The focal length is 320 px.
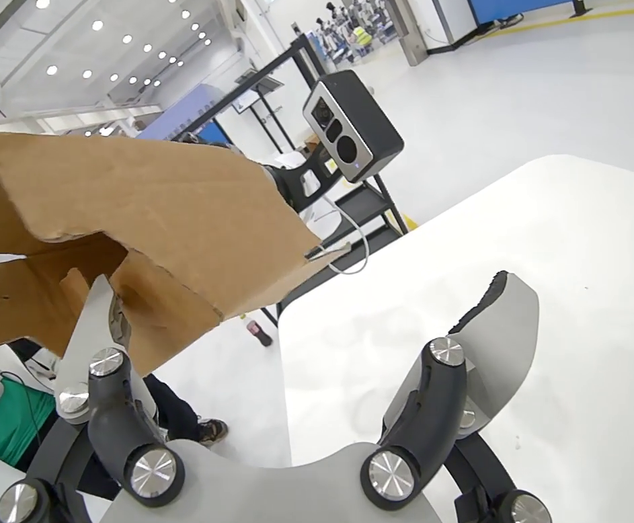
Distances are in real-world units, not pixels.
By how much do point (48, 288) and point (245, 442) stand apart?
142.4 centimetres

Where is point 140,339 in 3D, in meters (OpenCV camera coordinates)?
(-0.077, 0.035, 0.130)

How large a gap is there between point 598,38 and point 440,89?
135.1 cm

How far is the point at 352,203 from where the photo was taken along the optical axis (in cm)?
156.5

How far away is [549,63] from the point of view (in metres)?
2.461

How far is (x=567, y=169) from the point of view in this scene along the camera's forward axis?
537 millimetres

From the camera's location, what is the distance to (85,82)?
16.062 feet

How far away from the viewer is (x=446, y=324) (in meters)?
0.444

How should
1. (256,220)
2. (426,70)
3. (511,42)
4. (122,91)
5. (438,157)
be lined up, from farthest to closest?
1. (122,91)
2. (426,70)
3. (511,42)
4. (438,157)
5. (256,220)

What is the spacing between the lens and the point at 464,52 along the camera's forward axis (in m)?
3.873

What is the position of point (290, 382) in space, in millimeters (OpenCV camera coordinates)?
(-52, 203, 526)

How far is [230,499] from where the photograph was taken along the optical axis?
0.055m

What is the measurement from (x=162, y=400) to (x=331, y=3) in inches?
241.66

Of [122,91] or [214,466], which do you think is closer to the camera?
[214,466]

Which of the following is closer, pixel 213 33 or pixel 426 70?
pixel 426 70

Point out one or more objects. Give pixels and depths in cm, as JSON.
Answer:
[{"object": "table", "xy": [550, 232], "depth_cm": 46.6}, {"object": "carton", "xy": [144, 197], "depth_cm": 10.3}]

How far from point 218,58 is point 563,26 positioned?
488.5 cm

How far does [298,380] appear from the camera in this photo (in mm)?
522
